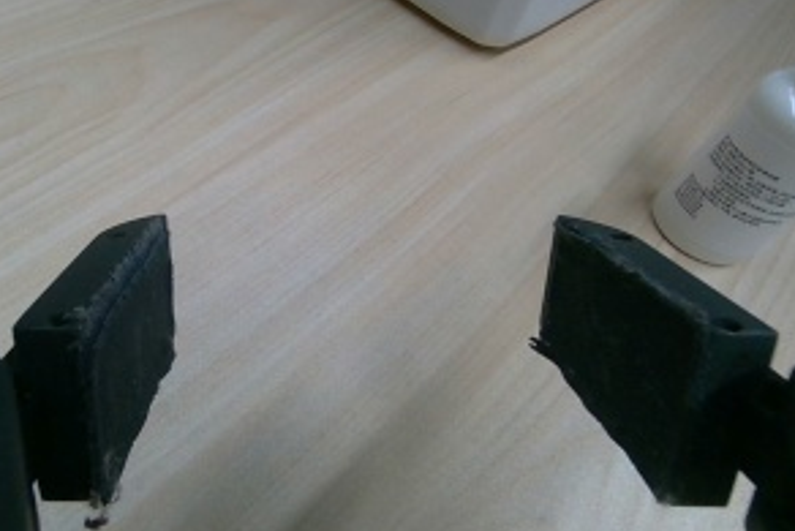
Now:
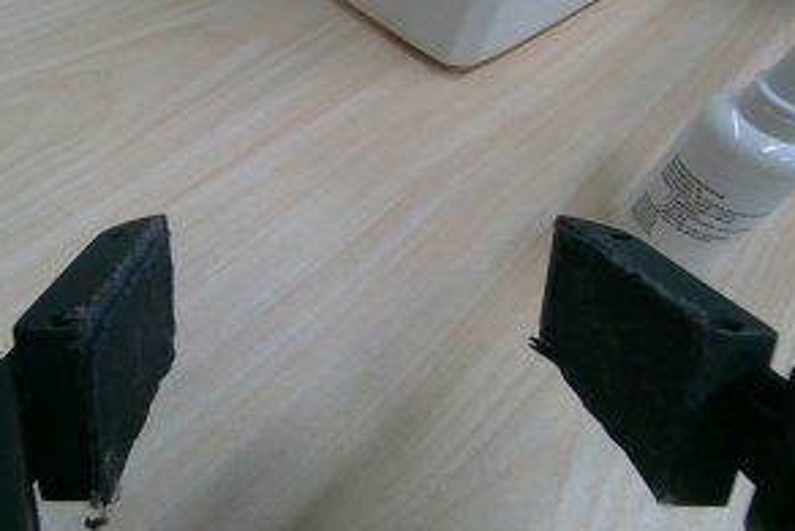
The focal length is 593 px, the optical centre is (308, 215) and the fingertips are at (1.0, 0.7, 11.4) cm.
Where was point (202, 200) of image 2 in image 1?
[235, 179]
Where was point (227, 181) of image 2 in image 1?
[261, 159]
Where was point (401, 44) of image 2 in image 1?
[433, 24]
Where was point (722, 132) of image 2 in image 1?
[778, 110]
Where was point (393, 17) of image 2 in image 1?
out of view
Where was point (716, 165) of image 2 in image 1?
[771, 145]
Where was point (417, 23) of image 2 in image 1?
[450, 2]
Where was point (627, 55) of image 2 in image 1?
[665, 35]
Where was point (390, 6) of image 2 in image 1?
out of view
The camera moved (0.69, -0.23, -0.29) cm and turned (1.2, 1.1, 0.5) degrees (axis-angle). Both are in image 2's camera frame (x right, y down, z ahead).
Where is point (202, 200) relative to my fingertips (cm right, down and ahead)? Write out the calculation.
Match in image 1: (235, 179)
Lens distortion: small
With the camera's turn undone = (235, 179) rotated by (-1.2, -1.1, -0.5) degrees = (223, 192)
Shift in x = 223 − 202 = 21 px
Pixels from centre = 223 − 308 = -85 px
Depth = (focal length × move right − pixels from centre × move ahead) ÷ shift = (593 × 0.69 − (-85) × (-0.29)) ÷ 21 = (409.17 − 24.65) ÷ 21 = 384.52 ÷ 21 = 18.3 cm
Right of the camera = (x − centre x) × depth ÷ focal length = (202 − 308) × 18.3 ÷ 593 = -3.3 cm
Down from the camera = (y − centre y) × depth ÷ focal length = (200 − 215) × 18.3 ÷ 593 = -0.5 cm
From the fingertips = (right, down, depth) − fingertips = (-3.3, -0.5, 18.3) − (1.0, 0.7, 11.4) = (-4.3, -1.2, 6.9) cm
Between the fingers? no
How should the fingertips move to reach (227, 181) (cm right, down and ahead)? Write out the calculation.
Match in image 1: (261, 159)
Lens distortion: small
With the camera's turn undone = (261, 159) rotated by (-1.2, -1.1, -0.5) degrees = (249, 172)
Shift in x = 249 − 227 = 22 px
Pixels from centre = 249 − 308 = -59 px
Depth = (focal length × move right − pixels from centre × move ahead) ÷ shift = (593 × 0.69 − (-59) × (-0.29)) ÷ 22 = (409.17 − 17.11) ÷ 22 = 392.06 ÷ 22 = 17.8 cm
Right of the camera = (x − centre x) × depth ÷ focal length = (227 − 308) × 17.8 ÷ 593 = -2.4 cm
Down from the camera = (y − centre y) × depth ÷ focal length = (181 − 215) × 17.8 ÷ 593 = -1.0 cm
From the fingertips = (right, down, depth) − fingertips = (-2.4, -1.0, 17.8) − (1.0, 0.7, 11.4) = (-3.4, -1.7, 6.4) cm
Between the fingers? no
